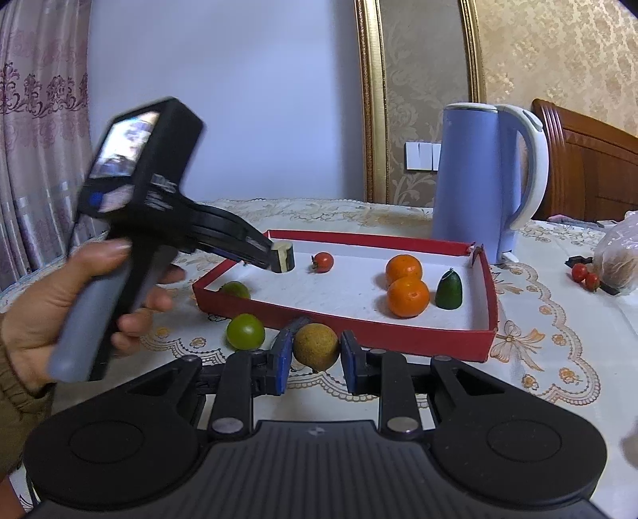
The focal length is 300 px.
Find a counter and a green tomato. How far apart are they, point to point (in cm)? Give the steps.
Counter: pixel (558, 339), depth ≈ 23.0 cm
Green tomato: pixel (235, 289), depth ≈ 31.8 cm
Offset in the image plane ≈ 34.7 cm
Depth offset = 31.8 - 23.0 = 8.8 cm
Straight-line distance = √(offset in the image plane² + depth offset²) = √(34.7² + 8.8²) = 35.8 cm
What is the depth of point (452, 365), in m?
0.08
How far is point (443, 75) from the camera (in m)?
0.75
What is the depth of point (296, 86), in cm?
90.8
